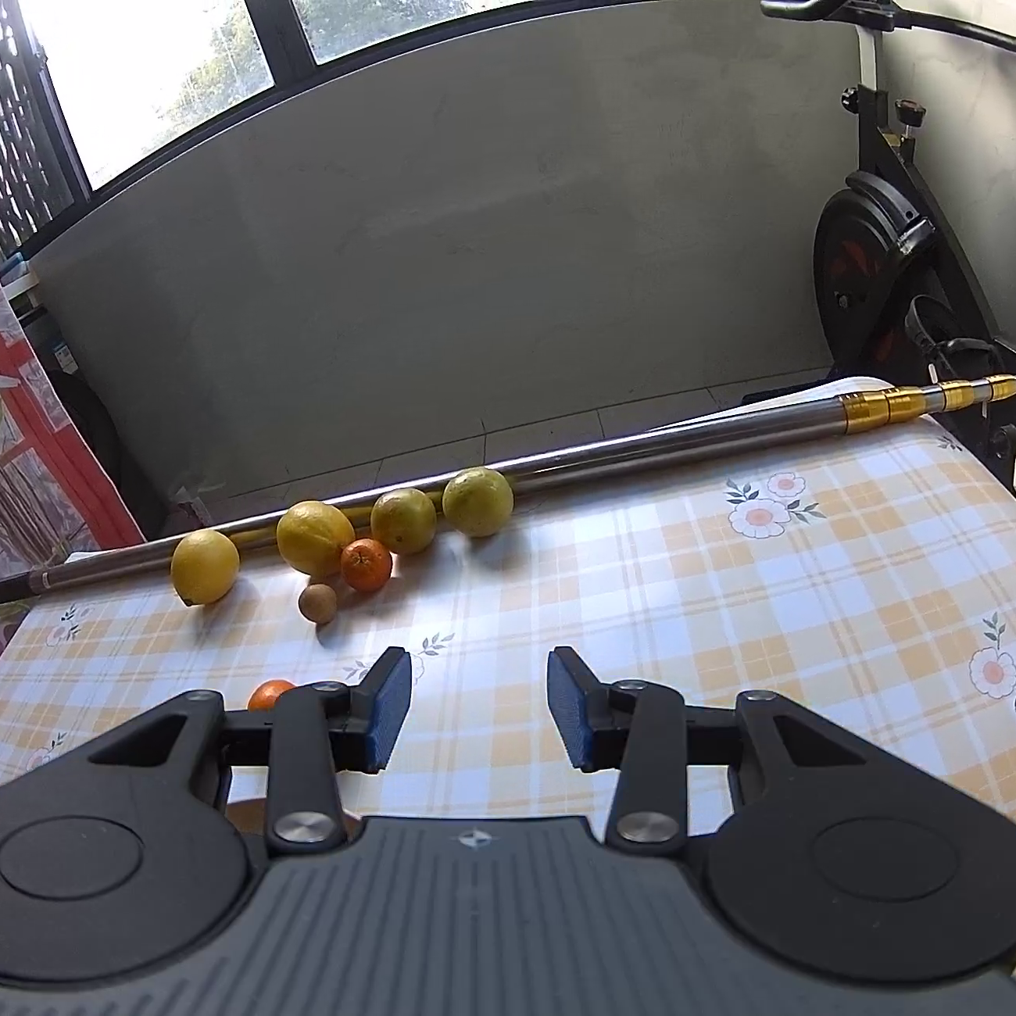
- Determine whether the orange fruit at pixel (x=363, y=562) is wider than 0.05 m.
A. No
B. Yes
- A
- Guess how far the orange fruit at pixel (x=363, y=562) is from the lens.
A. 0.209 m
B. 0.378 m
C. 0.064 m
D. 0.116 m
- B
